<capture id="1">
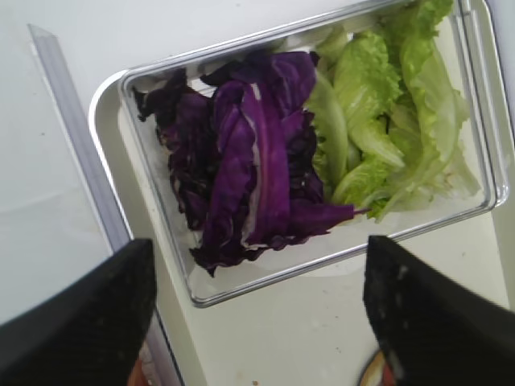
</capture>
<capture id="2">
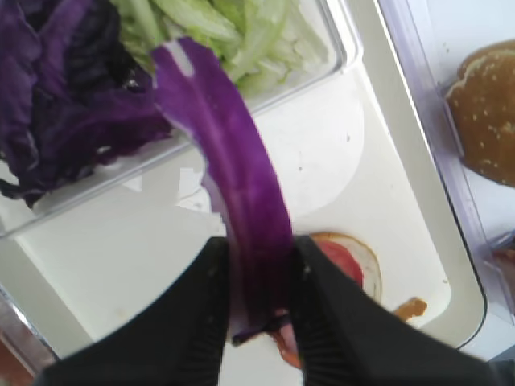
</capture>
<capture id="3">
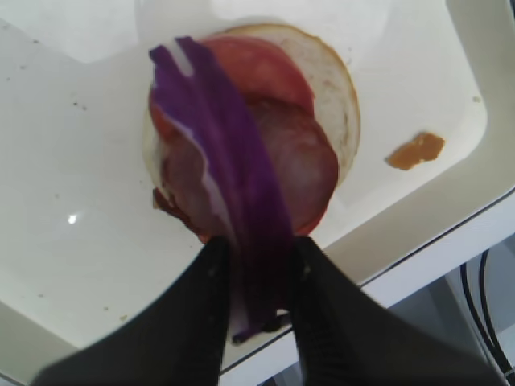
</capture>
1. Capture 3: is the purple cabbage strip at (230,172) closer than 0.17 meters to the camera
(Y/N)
Y.
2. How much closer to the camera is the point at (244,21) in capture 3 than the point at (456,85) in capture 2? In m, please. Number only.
0.083
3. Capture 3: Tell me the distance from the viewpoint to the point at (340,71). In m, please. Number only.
0.149
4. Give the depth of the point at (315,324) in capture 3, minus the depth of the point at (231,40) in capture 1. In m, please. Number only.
-0.167
